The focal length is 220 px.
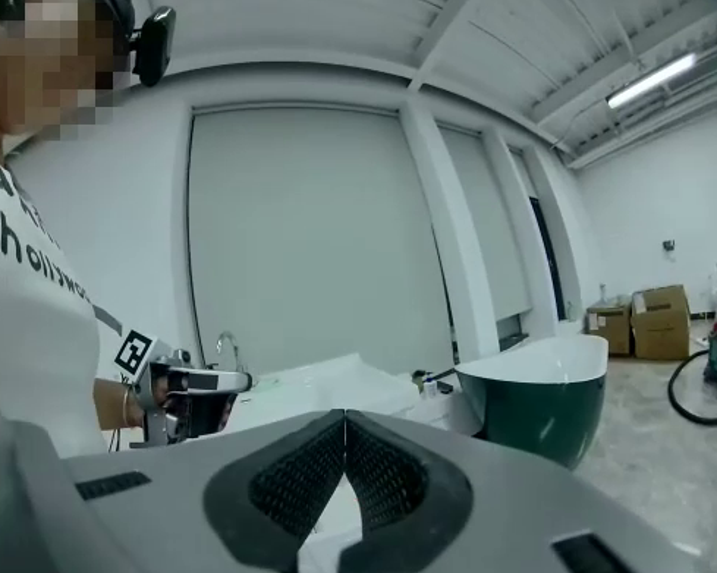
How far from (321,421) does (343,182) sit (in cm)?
109.9

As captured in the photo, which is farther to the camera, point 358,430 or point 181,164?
point 181,164

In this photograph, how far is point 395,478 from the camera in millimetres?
62

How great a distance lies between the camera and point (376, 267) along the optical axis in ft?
3.21

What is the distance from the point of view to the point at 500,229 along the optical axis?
990mm

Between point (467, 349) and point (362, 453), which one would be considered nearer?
point (362, 453)

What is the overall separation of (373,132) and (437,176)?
0.49m

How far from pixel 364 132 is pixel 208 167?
84.5 cm

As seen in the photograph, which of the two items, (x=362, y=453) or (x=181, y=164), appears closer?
(x=362, y=453)

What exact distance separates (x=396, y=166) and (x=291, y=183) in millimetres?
540

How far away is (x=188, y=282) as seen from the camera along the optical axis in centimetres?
85.5

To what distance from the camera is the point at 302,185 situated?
1.00 meters

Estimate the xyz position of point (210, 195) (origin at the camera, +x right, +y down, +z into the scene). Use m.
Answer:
(-0.721, -0.458, 0.932)

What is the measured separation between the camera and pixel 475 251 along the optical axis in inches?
34.32

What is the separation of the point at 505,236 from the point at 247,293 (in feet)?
4.09

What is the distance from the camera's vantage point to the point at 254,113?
3.404 feet

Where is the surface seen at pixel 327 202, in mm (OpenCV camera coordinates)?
(-142, -392, 1001)

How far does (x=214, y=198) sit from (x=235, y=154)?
27.2 centimetres

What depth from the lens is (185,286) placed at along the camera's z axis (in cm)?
84.4

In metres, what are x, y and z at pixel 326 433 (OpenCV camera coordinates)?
(-0.014, 0.062, 0.082)

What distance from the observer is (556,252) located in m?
0.92
